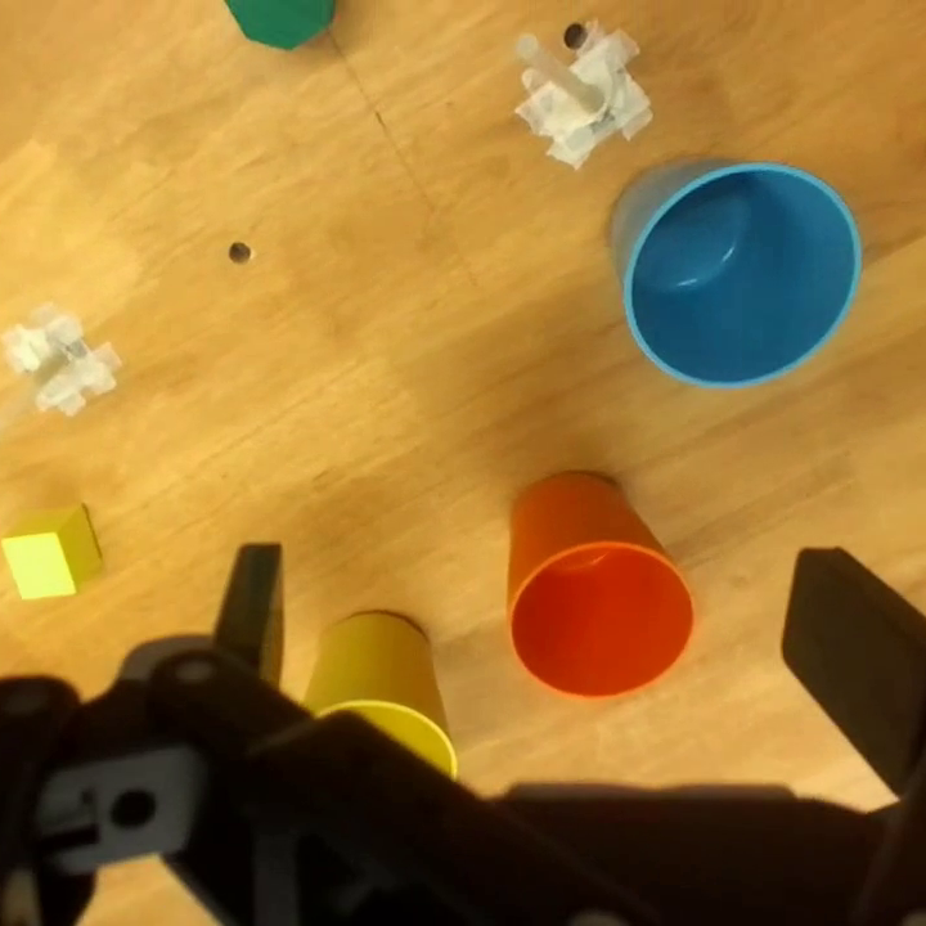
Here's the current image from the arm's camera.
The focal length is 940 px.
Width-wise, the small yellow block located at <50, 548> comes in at 4.1 cm.
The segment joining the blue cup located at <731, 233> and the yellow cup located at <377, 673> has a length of 24.2 cm.
